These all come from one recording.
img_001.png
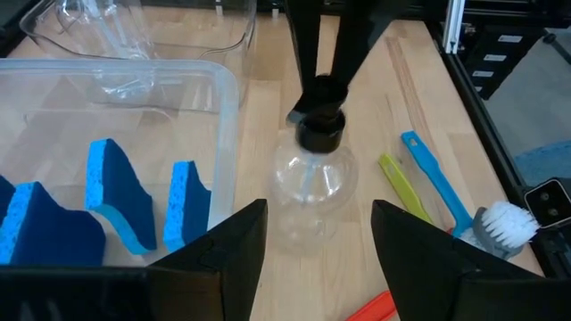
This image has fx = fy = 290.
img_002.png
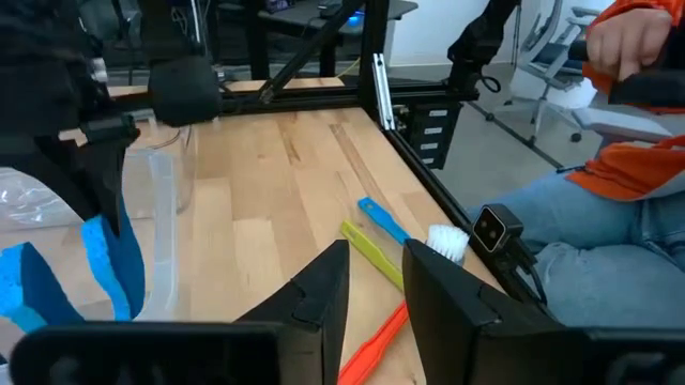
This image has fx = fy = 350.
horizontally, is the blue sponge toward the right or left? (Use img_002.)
left
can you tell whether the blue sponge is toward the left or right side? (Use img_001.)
left
